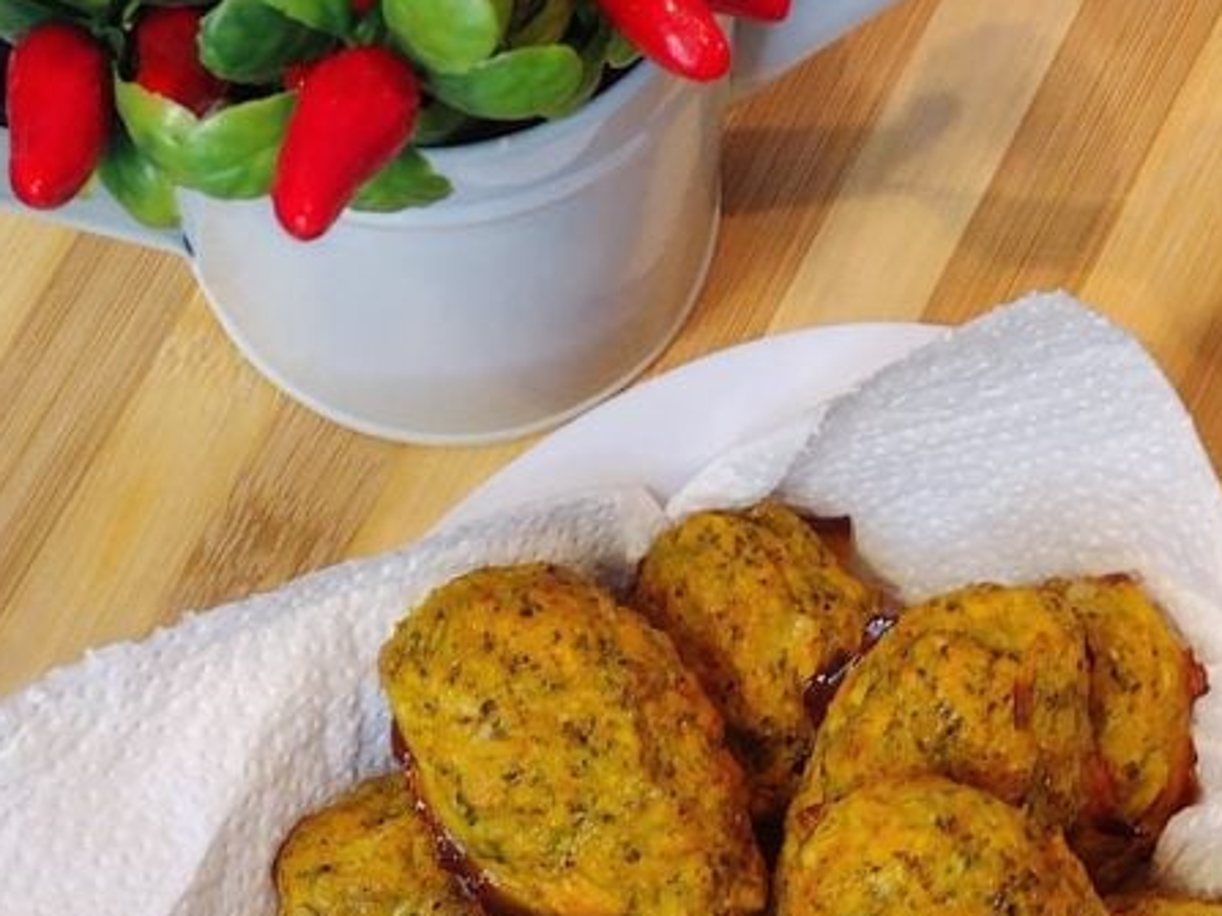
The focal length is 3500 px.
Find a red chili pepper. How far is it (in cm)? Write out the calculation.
Location: (343, 135)
Opposite edges: (288, 231), (389, 50)
Span in the image = √((389 − 288)² + (231 − 50)²) = 207 px
Real span ≈ 2.7 cm
Depth = focal length × real span ÷ span in the image = 3500 × 2.7 ÷ 207 = 45.7 cm
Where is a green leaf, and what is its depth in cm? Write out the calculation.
Location: (209, 140)
Opposite edges: (124, 124), (274, 154)
Span in the image = √((274 − 124)² + (154 − 124)²) = 153 px
Real span ≈ 2.0 cm
Depth = focal length × real span ÷ span in the image = 3500 × 2.0 ÷ 153 = 45.8 cm
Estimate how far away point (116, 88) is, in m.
0.47
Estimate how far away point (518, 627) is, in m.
0.51
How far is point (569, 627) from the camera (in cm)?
50.7
